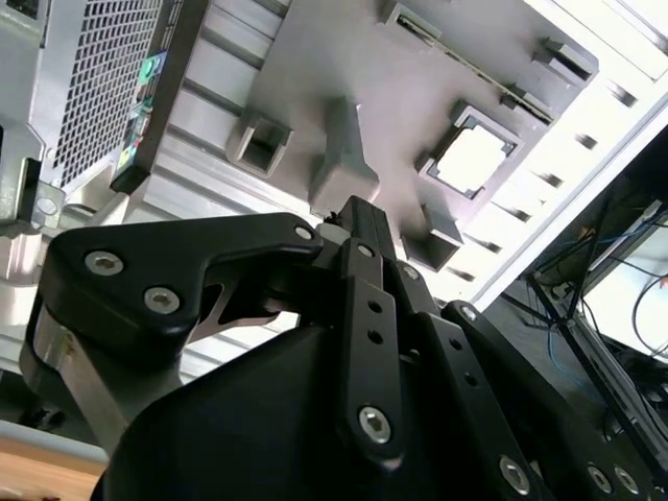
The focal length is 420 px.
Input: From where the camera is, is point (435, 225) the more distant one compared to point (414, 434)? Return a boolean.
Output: true
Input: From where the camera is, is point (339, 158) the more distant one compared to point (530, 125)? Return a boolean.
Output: false
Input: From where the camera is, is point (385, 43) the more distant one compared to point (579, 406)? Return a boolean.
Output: false
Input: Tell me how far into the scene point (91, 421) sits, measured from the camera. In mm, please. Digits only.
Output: 71
